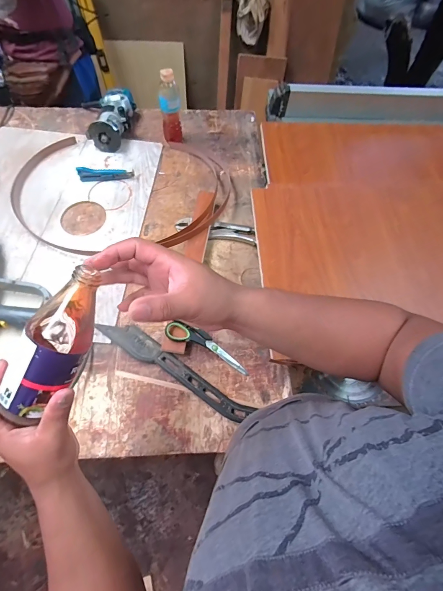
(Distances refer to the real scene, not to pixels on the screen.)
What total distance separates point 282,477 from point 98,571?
227mm

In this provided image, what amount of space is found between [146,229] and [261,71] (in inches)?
58.09

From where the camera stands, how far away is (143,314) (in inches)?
9.78

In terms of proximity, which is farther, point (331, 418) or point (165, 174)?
point (165, 174)

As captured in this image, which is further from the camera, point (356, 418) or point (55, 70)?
point (55, 70)

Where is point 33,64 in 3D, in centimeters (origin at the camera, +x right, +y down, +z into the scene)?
(-65.2, -80.1, 105.4)

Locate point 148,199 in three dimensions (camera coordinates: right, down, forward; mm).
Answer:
(-196, -256, 811)

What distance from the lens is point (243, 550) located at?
0.746ft

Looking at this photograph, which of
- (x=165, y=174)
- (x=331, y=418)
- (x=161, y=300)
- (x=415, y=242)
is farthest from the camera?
(x=165, y=174)

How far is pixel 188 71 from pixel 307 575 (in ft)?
7.020

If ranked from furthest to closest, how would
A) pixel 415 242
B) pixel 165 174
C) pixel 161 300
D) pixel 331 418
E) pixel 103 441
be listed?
pixel 165 174
pixel 415 242
pixel 103 441
pixel 331 418
pixel 161 300

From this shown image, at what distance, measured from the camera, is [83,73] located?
1153mm

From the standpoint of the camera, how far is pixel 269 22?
1.569m

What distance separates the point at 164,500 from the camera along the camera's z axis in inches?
48.72

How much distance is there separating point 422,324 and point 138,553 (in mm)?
1354

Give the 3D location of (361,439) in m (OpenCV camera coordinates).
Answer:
(0.110, 0.113, 0.239)

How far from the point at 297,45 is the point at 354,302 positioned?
1.859m

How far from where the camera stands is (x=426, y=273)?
65.0cm

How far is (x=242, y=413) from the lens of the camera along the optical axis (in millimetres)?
589

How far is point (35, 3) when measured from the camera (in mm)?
988

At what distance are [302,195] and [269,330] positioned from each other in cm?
52.8

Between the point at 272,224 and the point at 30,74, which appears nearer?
the point at 272,224

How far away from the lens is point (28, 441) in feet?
0.992
